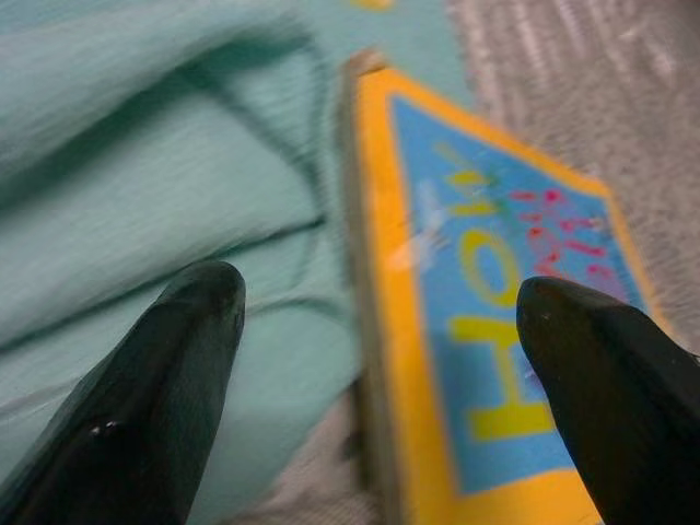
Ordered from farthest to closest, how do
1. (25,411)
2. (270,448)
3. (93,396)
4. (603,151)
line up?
(603,151)
(270,448)
(25,411)
(93,396)

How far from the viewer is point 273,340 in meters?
0.108

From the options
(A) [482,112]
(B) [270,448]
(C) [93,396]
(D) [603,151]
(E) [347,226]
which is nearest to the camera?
(C) [93,396]

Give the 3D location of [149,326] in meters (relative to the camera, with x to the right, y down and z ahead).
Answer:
(-0.033, 0.010, 0.071)

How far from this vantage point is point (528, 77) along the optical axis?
26.1 cm

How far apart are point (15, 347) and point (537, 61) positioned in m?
0.294

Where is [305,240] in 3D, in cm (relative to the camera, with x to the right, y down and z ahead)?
(-1.3, -0.6, 12.3)

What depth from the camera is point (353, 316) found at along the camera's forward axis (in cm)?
12.0

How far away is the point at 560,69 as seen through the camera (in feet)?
0.944

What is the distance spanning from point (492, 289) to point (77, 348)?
11.6cm

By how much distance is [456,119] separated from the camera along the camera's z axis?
0.571 feet

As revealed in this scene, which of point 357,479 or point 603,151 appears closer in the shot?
point 357,479

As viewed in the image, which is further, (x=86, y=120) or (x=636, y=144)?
(x=636, y=144)

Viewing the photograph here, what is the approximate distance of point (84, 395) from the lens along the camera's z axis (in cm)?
6.0

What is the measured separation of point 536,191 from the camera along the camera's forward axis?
192 millimetres

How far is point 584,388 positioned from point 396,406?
1.78 inches

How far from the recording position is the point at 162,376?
0.205 feet

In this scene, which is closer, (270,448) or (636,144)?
(270,448)

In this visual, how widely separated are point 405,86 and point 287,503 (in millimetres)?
136

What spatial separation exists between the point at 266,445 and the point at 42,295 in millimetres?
54

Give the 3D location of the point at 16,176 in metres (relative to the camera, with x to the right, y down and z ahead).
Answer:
(-0.059, -0.015, 0.078)

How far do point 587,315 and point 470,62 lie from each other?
0.192 metres

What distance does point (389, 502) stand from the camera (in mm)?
104
